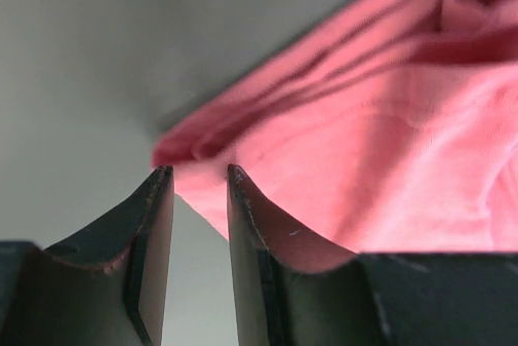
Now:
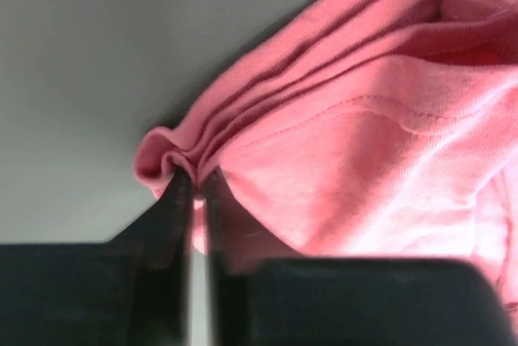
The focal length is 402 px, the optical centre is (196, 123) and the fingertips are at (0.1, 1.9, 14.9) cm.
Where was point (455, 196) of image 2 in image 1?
[463, 192]
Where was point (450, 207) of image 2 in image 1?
[460, 203]
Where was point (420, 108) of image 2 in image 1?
[421, 105]
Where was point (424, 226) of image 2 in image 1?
[435, 219]
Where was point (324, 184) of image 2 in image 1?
[345, 183]
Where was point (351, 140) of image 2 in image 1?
[369, 140]
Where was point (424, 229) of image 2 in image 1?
[435, 222]
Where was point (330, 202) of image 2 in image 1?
[350, 200]
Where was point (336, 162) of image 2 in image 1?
[356, 162]
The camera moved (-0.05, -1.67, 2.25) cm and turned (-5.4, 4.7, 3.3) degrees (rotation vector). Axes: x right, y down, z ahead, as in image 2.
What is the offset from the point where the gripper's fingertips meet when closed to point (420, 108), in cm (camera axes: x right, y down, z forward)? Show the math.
In image 1: (421, 105)
Lens distortion: small
Without the rotation = (421, 105) rotated by (5.4, -4.7, -3.3) degrees = (379, 57)
Shift in y = 57 - 108 = -51 px
Pixels from centre = 57 - 123 = -66 px
Depth = (focal length · move down - pixels from centre · move ahead) / shift = (402 · (-1.67) - (-66) · 2.25) / (-51) = (-671.34 - (-148.5)) / (-51) = -522.84 / (-51) = 10.3 cm
Right of the camera = (x - centre x) · depth / focal length = (420 - 196) · 10.3 / 402 = 5.7 cm
Down from the camera = (y - centre y) · depth / focal length = (108 - 123) · 10.3 / 402 = -0.4 cm
From the fingertips = (right, down, depth) - fingertips = (5.7, -0.4, 10.3) - (0.1, 1.9, 14.9) = (5.6, -2.3, -4.6) cm
If I closed now, would that point be between the fingertips? no
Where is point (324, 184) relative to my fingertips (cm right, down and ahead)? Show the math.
In image 1: (345, 183)
Lens distortion: small
Without the rotation = (345, 183) rotated by (5.4, -4.7, -3.3) degrees = (309, 136)
Shift in y = 136 - 184 = -48 px
Pixels from centre = 136 - 123 = 13 px
Depth = (focal length · move down - pixels from centre · move ahead) / shift = (402 · (-1.67) - 13 · 2.25) / (-48) = (-671.34 - 29.25) / (-48) = -700.59 / (-48) = 14.6 cm
Right of the camera = (x - centre x) · depth / focal length = (324 - 196) · 14.6 / 402 = 4.6 cm
Down from the camera = (y - centre y) · depth / focal length = (184 - 123) · 14.6 / 402 = 2.2 cm
From the fingertips = (right, down, depth) - fingertips = (4.6, 2.2, 14.6) - (0.1, 1.9, 14.9) = (4.5, 0.3, -0.3) cm
If I closed now, would that point be between the fingertips? maybe
